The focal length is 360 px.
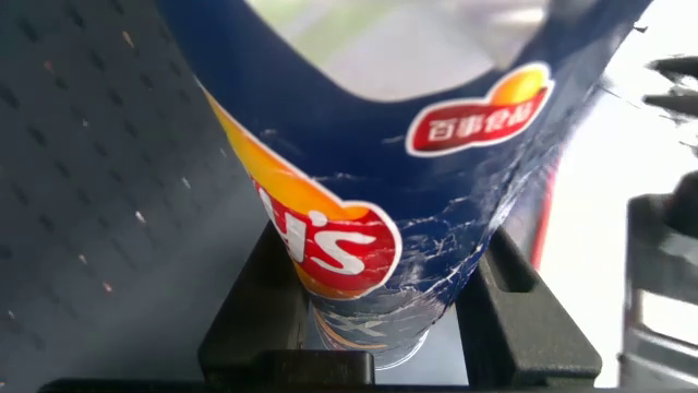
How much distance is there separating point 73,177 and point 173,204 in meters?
0.090

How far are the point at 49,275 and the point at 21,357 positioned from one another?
2.32 inches

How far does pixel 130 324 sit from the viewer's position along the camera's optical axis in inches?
10.98

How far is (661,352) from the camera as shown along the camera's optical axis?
13.89 inches

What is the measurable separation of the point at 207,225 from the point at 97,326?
119 millimetres

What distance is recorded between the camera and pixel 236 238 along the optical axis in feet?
1.123

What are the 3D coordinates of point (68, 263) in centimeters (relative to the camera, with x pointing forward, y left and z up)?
(24.1, 19.3, -4.3)

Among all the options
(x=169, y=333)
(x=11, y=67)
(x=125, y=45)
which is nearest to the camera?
(x=11, y=67)

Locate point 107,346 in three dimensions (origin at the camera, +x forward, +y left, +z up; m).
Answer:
(0.267, 0.184, -0.111)

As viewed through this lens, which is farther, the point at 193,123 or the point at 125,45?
the point at 193,123

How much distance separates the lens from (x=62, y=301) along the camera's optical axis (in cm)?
24.7

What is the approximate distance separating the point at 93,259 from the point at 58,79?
0.128 meters

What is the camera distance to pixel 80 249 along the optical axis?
245 mm

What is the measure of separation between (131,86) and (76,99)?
0.035 metres

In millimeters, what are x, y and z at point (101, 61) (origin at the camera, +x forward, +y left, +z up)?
(212, 149, 84)

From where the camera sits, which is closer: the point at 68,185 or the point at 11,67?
the point at 11,67

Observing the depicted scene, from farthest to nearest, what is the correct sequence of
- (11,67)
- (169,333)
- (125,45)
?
(169,333) → (125,45) → (11,67)

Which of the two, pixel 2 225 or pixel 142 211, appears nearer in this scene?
pixel 2 225

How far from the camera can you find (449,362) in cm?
26.4

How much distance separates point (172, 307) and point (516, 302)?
0.961 ft

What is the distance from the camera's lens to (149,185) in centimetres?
27.8

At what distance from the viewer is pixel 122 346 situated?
269mm

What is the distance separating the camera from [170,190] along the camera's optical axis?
0.299 m
